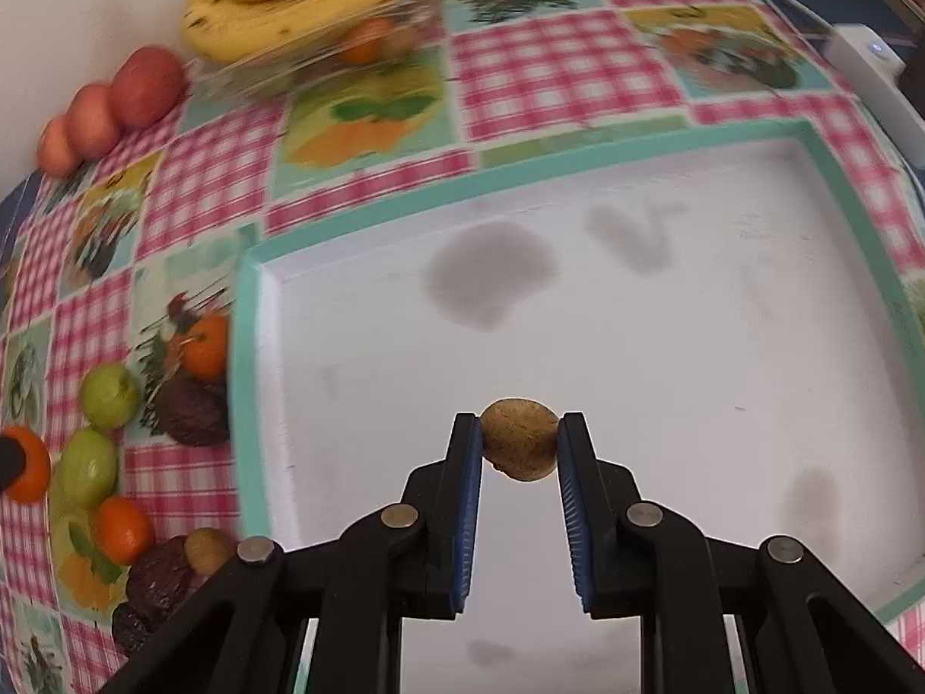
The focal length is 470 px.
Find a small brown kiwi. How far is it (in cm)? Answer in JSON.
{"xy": [520, 449], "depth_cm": 12.1}
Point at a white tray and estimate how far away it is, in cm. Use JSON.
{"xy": [667, 318], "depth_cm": 18.7}
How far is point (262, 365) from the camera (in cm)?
18.9
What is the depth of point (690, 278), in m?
0.193
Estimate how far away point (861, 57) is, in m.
0.214
